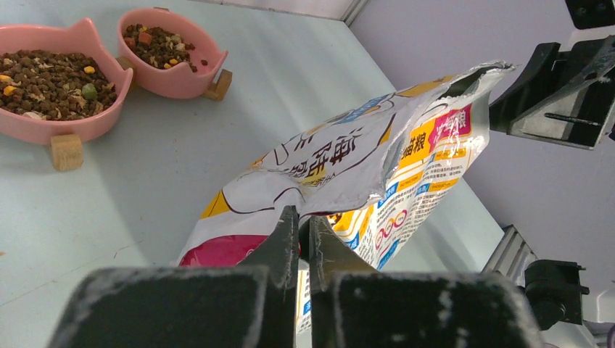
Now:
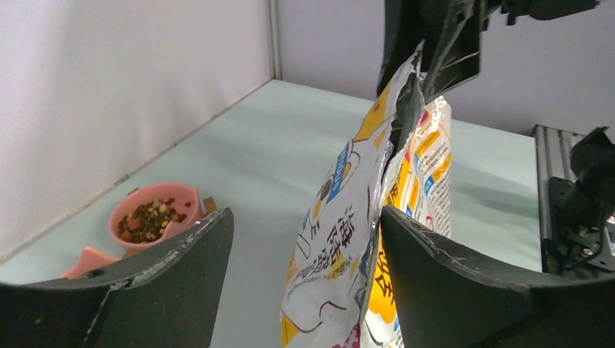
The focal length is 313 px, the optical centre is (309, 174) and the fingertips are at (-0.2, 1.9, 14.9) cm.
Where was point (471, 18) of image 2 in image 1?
[600, 83]
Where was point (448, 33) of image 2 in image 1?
[570, 86]
